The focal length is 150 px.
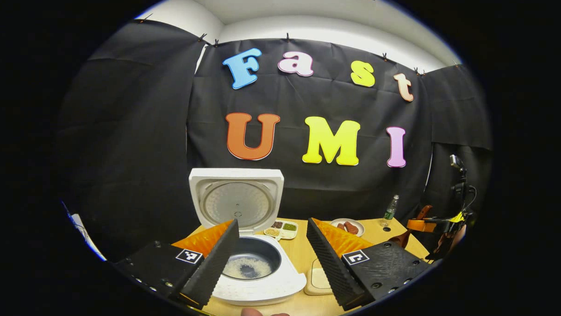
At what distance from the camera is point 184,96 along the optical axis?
66.9cm

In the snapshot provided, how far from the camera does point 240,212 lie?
14.21 inches

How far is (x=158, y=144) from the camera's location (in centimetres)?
57.1

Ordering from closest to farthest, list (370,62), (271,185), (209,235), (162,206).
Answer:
(209,235) < (271,185) < (162,206) < (370,62)

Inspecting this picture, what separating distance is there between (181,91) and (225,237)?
0.919 m

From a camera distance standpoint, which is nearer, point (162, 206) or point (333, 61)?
point (162, 206)

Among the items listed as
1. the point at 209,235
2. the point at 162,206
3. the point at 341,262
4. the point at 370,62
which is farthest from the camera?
the point at 370,62

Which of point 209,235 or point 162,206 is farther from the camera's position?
point 162,206

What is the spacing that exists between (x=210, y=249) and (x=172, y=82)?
0.923 metres

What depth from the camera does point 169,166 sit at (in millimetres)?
643

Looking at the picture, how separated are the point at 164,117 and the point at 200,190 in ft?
2.014

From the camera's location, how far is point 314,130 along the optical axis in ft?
2.613

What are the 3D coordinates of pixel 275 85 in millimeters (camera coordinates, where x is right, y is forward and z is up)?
(-30, 773, 487)

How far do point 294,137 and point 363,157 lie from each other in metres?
0.429

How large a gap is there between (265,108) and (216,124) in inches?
11.96

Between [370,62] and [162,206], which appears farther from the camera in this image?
[370,62]

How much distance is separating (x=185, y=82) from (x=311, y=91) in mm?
769

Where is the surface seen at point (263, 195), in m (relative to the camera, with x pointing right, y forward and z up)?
(-0.042, 0.359, -0.106)

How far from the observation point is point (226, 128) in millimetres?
802

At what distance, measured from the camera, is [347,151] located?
0.783 metres

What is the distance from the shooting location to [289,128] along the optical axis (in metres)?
0.805

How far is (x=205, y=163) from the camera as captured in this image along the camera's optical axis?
0.808 metres

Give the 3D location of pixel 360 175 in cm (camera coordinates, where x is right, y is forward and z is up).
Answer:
(47.6, 77.9, -12.0)
